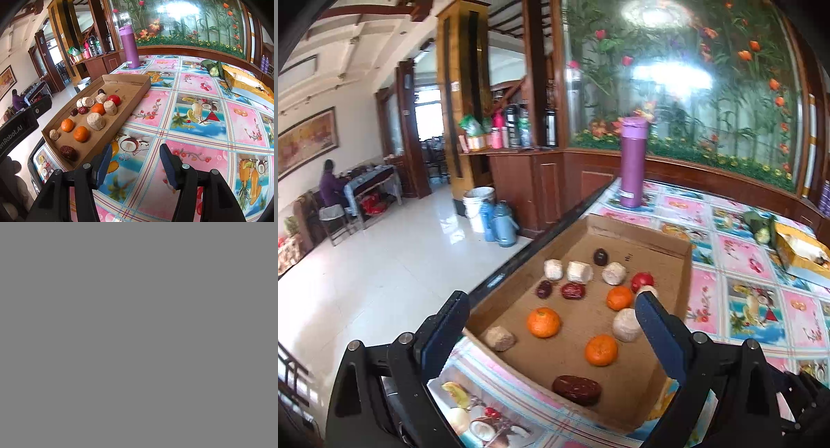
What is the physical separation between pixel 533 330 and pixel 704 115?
145.5 centimetres

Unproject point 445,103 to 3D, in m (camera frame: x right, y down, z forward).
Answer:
(-1.097, -1.305, 1.656)

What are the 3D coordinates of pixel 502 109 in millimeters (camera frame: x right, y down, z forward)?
(-468, -1144, 1689)

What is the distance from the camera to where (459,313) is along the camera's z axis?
3.51 inches

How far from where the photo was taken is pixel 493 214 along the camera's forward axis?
1.636 metres

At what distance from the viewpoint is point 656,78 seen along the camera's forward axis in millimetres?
946

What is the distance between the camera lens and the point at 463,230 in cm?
203.7

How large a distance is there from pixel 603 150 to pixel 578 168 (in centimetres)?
22.4

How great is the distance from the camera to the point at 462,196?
85.04 inches

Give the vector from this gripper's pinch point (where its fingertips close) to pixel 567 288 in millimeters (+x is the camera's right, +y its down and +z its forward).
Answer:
(18, 37, 135)

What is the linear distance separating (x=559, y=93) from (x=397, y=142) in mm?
3485

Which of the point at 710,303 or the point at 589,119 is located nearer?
the point at 710,303

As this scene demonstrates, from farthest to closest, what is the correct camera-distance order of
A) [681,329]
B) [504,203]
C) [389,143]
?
[389,143]
[504,203]
[681,329]

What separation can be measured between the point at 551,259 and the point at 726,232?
412 mm

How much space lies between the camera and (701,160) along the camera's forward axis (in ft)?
3.407

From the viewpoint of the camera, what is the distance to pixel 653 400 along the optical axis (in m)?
0.119

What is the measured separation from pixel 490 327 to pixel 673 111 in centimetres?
143.3

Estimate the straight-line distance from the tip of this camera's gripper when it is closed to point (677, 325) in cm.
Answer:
8.0

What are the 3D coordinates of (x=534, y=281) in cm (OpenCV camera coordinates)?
(-2.6, 7.1, 29.8)

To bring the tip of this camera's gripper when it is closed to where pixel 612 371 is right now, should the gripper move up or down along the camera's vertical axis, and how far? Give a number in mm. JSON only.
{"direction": "down", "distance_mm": 107}

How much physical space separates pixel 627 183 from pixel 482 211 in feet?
4.649

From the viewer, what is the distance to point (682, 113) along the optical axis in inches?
39.00

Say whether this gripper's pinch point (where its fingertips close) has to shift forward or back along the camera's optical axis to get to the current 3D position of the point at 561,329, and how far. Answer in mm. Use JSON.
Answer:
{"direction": "forward", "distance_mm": 97}

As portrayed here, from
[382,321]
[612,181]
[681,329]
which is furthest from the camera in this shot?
[382,321]

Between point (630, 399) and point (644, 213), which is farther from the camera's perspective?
point (644, 213)

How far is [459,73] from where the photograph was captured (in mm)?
1428

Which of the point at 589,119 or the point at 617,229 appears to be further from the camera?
the point at 589,119
